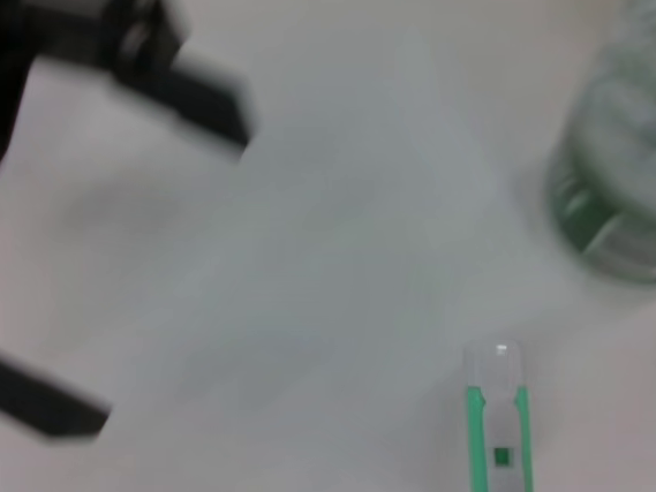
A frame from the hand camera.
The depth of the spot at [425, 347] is 24.5 centimetres.
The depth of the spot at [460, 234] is 25.3 centimetres.
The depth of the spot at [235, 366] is 25.3 centimetres.
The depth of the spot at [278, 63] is 28.1 centimetres.
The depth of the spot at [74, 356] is 26.4 centimetres.
